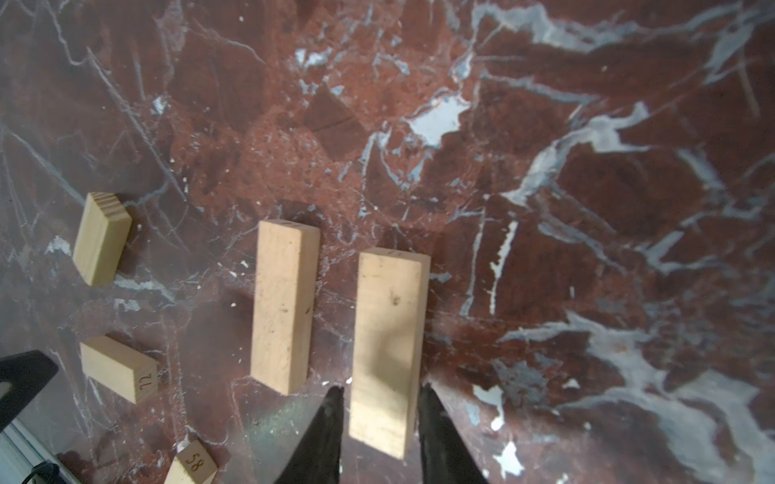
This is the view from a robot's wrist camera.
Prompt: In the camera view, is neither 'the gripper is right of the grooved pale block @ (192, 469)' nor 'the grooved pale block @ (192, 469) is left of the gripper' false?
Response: yes

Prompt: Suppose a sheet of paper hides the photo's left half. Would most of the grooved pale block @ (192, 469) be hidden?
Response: yes

